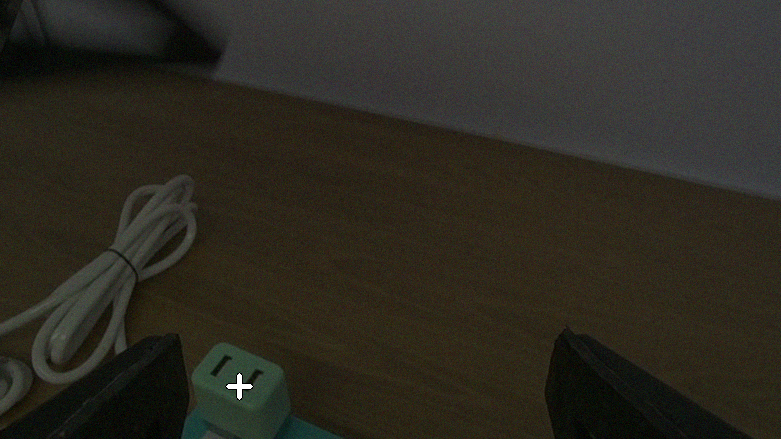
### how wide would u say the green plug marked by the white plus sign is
2.0 inches

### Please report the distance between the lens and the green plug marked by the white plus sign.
9.8 inches

